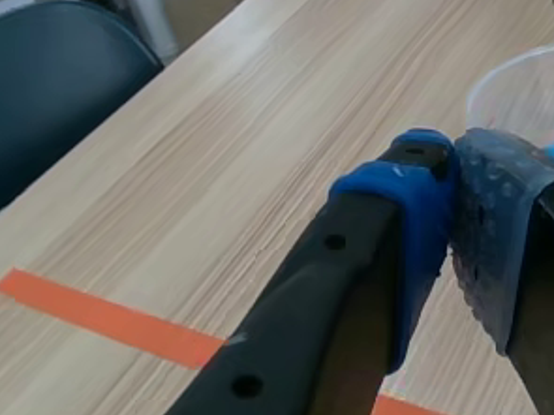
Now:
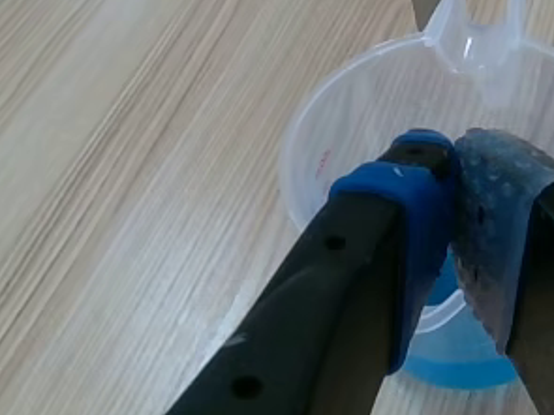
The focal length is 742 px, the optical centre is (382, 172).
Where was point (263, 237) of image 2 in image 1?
hidden
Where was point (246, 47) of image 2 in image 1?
[426, 94]
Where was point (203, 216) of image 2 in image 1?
hidden
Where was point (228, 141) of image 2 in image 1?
hidden
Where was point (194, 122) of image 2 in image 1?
[386, 141]
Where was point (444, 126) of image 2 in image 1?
out of view
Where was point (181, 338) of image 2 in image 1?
hidden
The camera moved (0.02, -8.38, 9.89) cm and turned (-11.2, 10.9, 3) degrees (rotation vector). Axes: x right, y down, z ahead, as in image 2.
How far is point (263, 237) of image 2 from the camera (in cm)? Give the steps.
Same point in image 1: hidden, so can't triangulate
Estimated depth ≈ 30.0 cm
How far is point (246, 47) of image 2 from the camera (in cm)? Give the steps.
Same point in image 1: (426, 94)
Lens distortion: small
Without the rotation = (426, 94) rotated by (11.2, -10.9, -3) degrees = (274, -58)
Disparity in y = -58 - 47 = -105 px
Pixels from centre = -58 - 172 = -230 px
Depth = (focal length * move down - pixels from centre * move ahead) / disparity = (742 * (-8.38) - (-230) * 9.89) / (-105) = (-6217.96 - (-2274.7)) / (-105) = -3943.26 / (-105) = 37.6 cm
